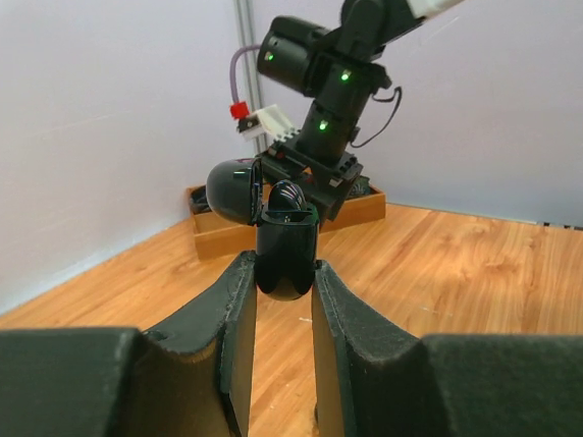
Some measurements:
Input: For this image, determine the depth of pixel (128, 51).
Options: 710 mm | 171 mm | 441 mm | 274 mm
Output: 710 mm
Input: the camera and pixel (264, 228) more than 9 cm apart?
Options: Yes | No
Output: Yes
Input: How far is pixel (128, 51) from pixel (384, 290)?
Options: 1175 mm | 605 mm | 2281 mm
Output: 605 mm
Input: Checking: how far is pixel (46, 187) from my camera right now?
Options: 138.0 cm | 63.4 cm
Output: 63.4 cm
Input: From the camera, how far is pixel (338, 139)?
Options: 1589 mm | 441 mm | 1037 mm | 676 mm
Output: 441 mm
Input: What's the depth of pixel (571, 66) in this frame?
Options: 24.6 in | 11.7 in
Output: 24.6 in
